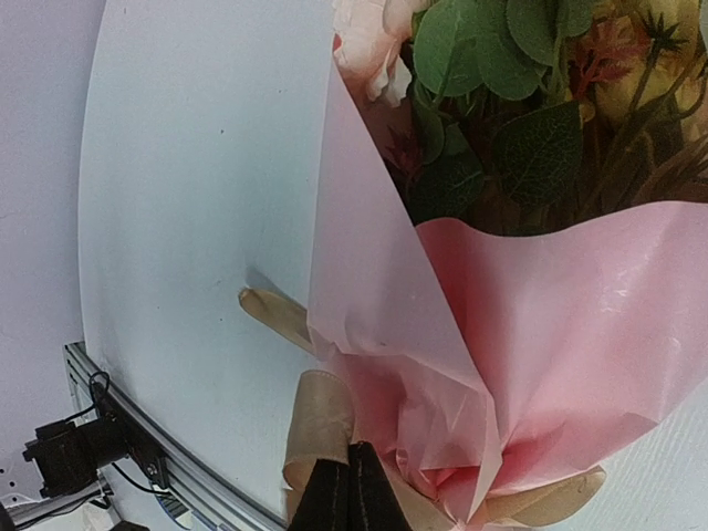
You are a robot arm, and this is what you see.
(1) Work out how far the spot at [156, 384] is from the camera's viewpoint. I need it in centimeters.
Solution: 37.9 cm
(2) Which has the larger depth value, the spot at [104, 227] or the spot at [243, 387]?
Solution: the spot at [104, 227]
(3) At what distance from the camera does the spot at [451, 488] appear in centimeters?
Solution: 13.6 cm
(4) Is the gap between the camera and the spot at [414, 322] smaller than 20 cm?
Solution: yes
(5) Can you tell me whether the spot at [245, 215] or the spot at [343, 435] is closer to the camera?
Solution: the spot at [343, 435]
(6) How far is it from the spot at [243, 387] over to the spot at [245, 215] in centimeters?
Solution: 13.8 cm
